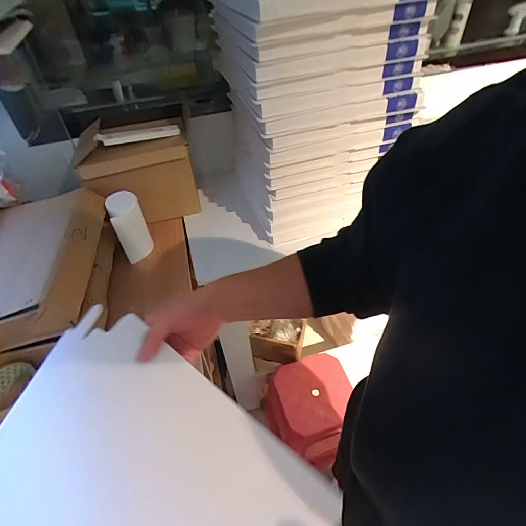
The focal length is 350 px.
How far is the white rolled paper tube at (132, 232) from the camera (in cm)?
78.0
